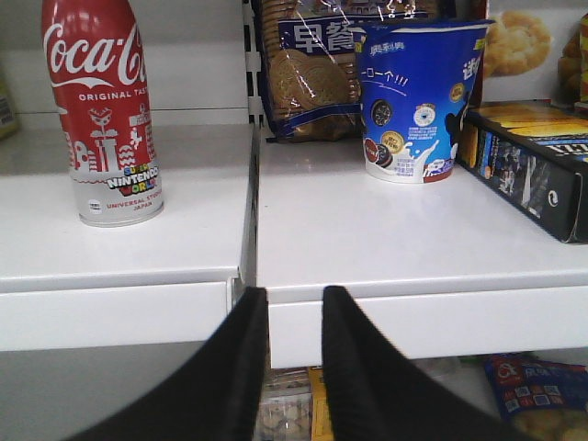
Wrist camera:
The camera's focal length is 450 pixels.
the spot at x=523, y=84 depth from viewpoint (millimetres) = 463
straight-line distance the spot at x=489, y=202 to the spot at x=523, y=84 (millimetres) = 235
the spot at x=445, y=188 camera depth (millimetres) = 317
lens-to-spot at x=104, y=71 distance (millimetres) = 242
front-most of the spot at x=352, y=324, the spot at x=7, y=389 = spot at x=352, y=324
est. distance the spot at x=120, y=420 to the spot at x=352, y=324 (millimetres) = 49
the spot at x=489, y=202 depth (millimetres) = 292
